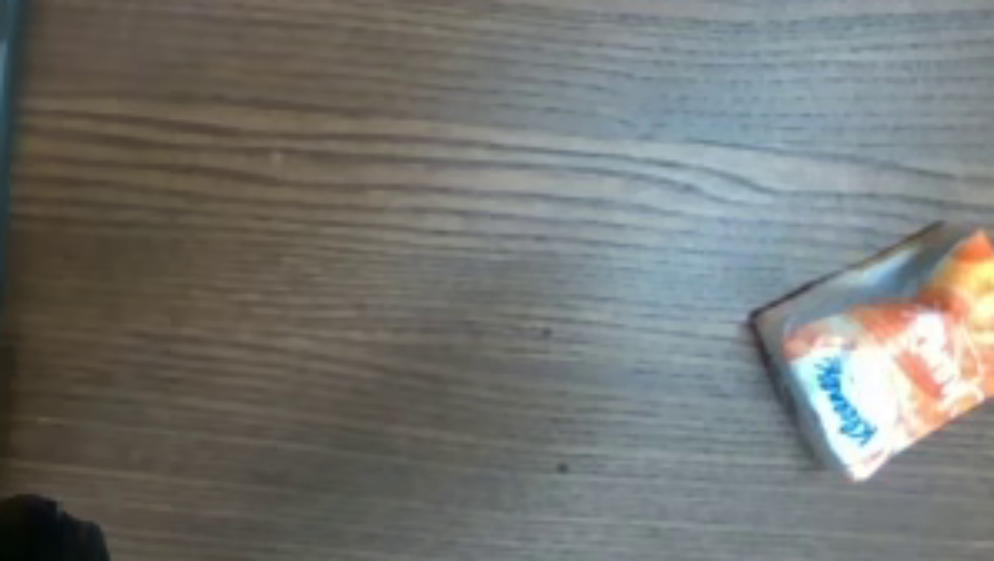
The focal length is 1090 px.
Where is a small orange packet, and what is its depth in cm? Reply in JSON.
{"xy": [898, 342], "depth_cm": 31.7}
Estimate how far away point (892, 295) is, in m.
0.33
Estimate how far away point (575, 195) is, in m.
0.34
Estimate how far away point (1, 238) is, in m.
0.32
